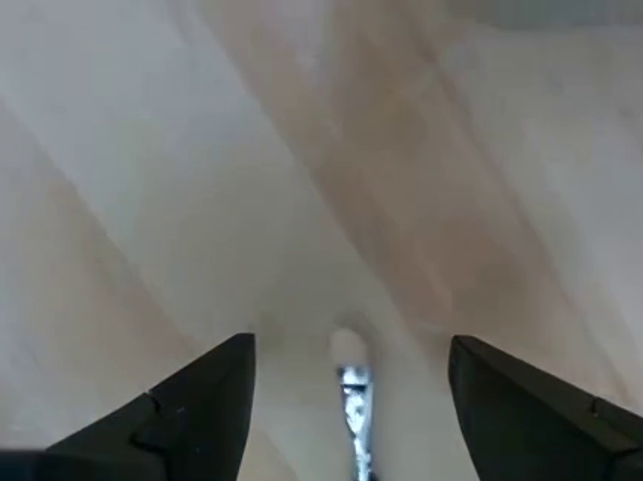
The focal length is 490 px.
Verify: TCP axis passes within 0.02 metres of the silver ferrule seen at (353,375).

Yes

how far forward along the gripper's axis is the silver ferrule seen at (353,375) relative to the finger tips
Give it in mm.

About 6 millimetres

